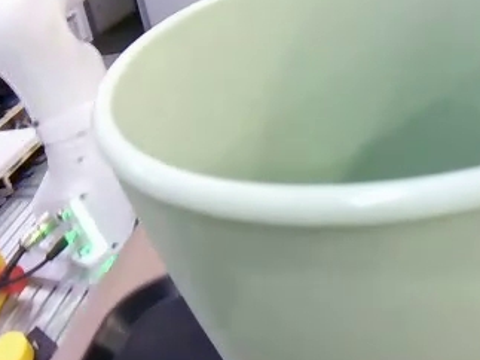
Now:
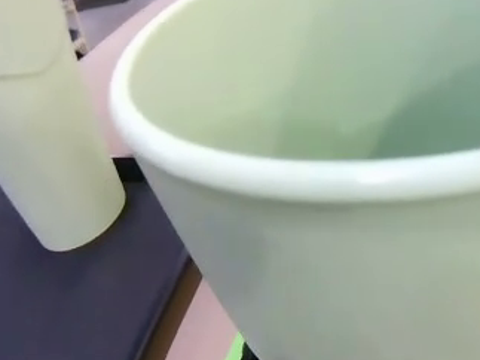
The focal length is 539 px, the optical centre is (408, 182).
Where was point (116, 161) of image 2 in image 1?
hidden
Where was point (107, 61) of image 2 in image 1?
hidden
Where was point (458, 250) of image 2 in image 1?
moved
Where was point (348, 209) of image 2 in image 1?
moved
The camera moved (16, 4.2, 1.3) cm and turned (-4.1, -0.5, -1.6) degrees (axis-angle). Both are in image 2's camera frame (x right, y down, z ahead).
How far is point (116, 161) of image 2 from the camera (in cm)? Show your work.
Same point in image 1: hidden, so can't triangulate
Estimated depth ≈ 32.3 cm
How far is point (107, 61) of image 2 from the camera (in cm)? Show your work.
Same point in image 1: hidden, so can't triangulate
Estimated depth ≈ 49.3 cm
